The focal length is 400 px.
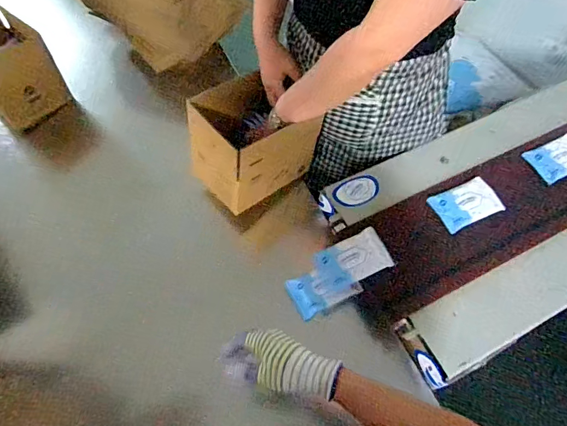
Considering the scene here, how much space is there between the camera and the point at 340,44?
2.083ft

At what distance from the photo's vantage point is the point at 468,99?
140.9 centimetres

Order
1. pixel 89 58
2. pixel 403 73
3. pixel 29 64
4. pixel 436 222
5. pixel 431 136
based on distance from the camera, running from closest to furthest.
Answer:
1. pixel 403 73
2. pixel 436 222
3. pixel 431 136
4. pixel 29 64
5. pixel 89 58

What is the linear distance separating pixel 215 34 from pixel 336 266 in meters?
0.826

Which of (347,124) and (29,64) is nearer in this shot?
(347,124)

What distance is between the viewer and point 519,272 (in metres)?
0.927

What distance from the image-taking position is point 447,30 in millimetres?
720

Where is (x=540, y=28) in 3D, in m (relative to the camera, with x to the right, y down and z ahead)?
(0.944, -0.675, 1.456)

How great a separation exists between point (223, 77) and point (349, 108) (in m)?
0.578

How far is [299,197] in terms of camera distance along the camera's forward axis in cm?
99.1

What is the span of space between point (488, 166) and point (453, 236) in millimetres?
270

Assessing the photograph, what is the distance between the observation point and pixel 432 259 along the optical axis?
795 mm

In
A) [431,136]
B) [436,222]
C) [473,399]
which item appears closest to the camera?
[473,399]

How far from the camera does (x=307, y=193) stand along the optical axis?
0.983 metres

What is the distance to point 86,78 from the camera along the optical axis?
1343 millimetres

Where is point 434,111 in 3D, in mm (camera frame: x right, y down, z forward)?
(326, -218, 853)

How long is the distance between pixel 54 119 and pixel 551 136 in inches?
52.49

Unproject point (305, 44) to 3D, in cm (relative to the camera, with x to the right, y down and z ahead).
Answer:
(4.4, -33.8, 79.4)

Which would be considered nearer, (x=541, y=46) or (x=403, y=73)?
(x=403, y=73)

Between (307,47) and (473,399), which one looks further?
(307,47)

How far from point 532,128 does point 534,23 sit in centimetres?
48.3

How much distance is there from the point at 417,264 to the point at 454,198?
16.4cm

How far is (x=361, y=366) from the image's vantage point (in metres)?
0.861
